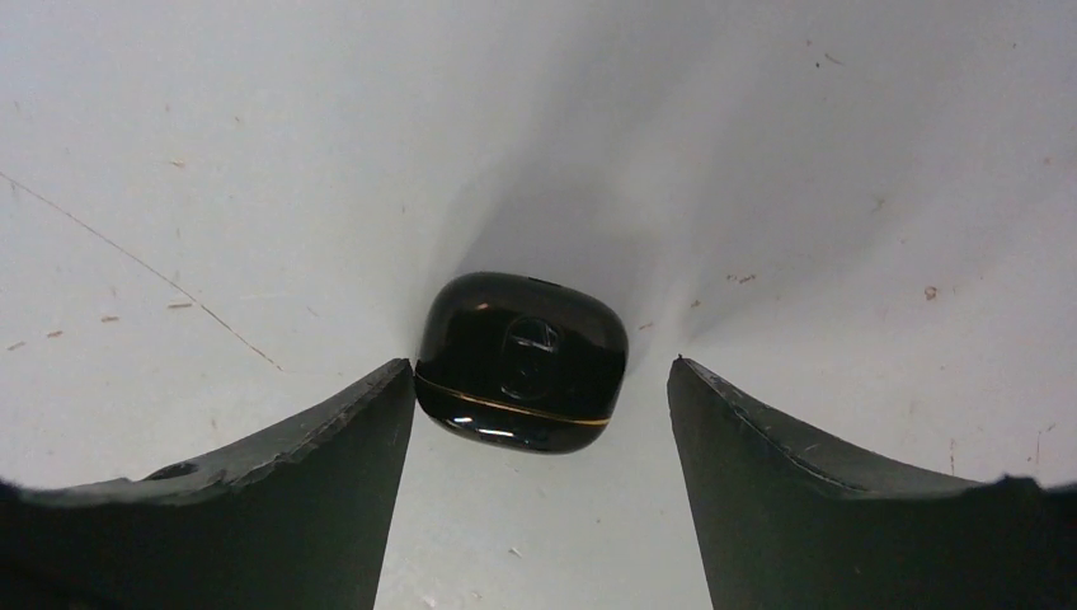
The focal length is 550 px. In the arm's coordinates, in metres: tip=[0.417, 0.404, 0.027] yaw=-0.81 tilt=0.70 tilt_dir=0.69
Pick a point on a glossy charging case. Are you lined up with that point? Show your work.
Glossy charging case: pixel (521, 362)
Going straight down, the gripper lands at: (541, 370)
Offset right in the picture ≈ -0.006 m
Offset up in the picture ≈ 0.006 m
Picture right, in the arm's axes = (cos(yaw), sin(yaw)) = (cos(-0.81), sin(-0.81)) = (0.689, -0.724)
Picture up, in the arm's axes = (-sin(yaw), cos(yaw)) = (0.724, 0.689)
Move = offset right * picture right + offset up * picture up = -0.006 * (0.689, -0.724) + 0.006 * (0.724, 0.689) = (0.000, 0.008) m
New position = tip + move = (0.417, 0.404) + (0.000, 0.008) = (0.417, 0.412) m
Distance to move = sqrt(0.000^2 + 0.008^2) = 0.008 m
Lined up (within 0.02 m)? 0.008 < 0.02, so yes
